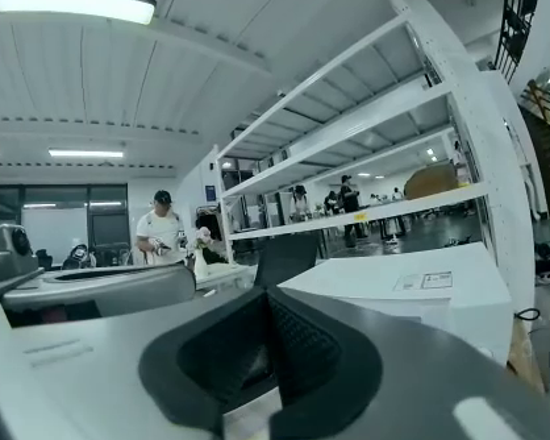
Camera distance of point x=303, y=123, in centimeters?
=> 154.2 cm
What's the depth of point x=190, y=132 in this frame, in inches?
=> 122.9 in
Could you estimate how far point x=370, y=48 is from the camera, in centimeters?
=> 74.8 cm
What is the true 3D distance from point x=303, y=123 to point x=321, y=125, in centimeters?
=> 21.5 cm
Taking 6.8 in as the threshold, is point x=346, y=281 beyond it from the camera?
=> yes
